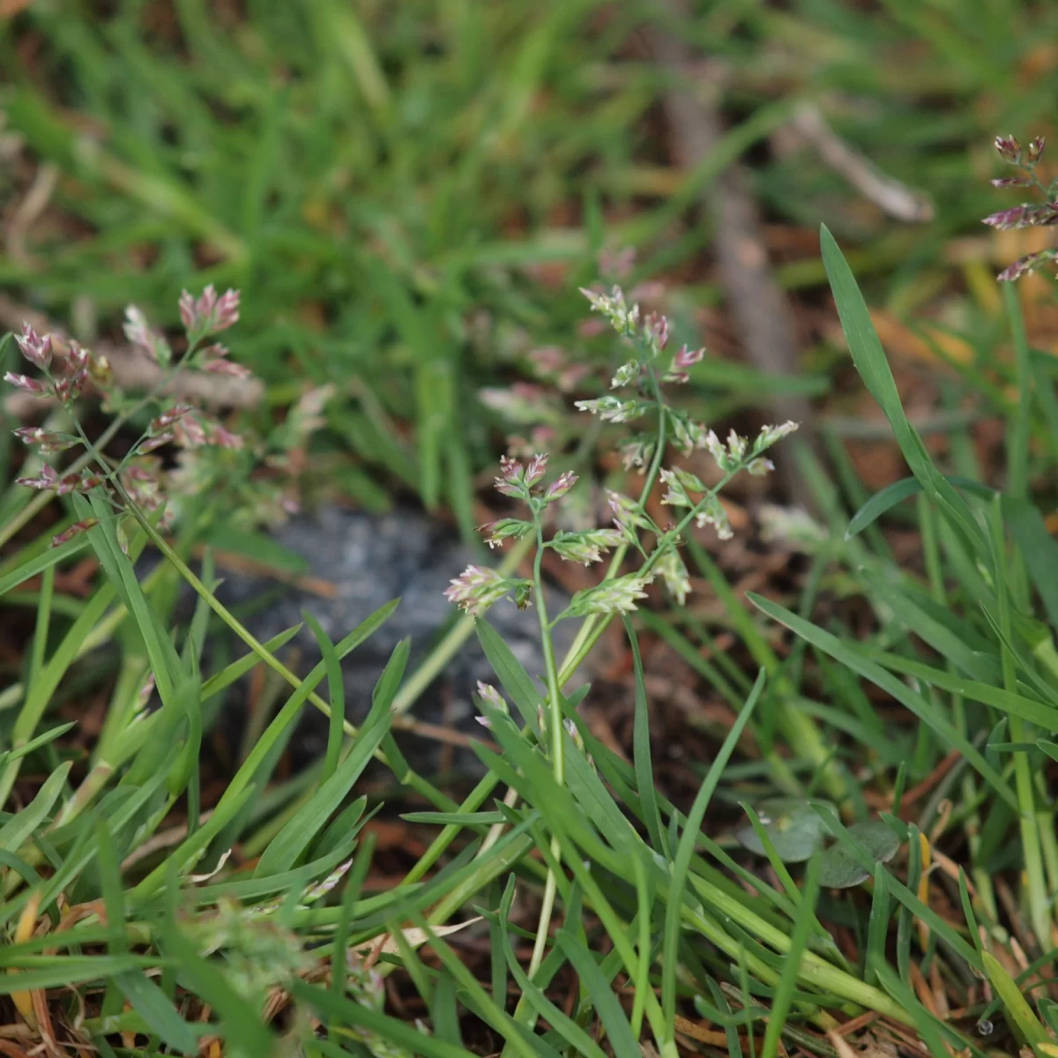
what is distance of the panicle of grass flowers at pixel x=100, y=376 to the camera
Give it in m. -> Around 0.192 metres.
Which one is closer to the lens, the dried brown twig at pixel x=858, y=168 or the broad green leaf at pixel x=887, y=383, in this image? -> The broad green leaf.
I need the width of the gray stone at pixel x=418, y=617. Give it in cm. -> Around 4.8 centimetres.
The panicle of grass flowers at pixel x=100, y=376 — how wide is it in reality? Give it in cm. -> Around 3.6 centimetres.
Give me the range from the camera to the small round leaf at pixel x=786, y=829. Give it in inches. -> Around 7.6 inches.
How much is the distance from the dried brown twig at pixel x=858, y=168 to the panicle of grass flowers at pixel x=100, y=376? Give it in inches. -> Around 6.2 inches.
